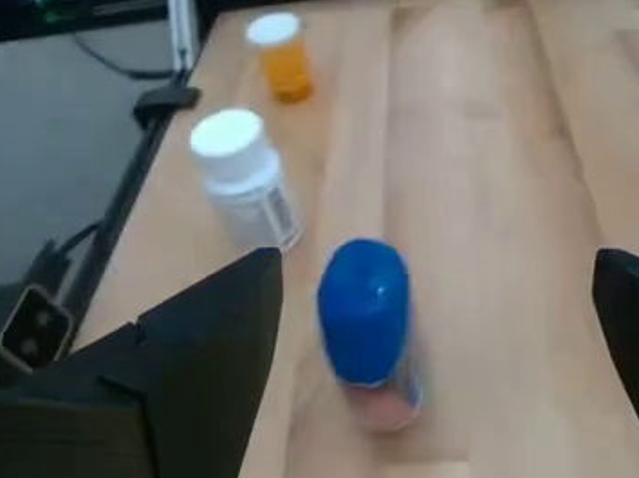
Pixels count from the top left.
Would the orange bottle at (275, 38) survive a crop that discards everything to the left of the gripper? -> no
If a point cloud filter discards everything nearer than a cutoff distance, which of the orange bottle at (275, 38) or the blue-lidded bottle at (363, 291) could survive while the other is cut? -> the orange bottle
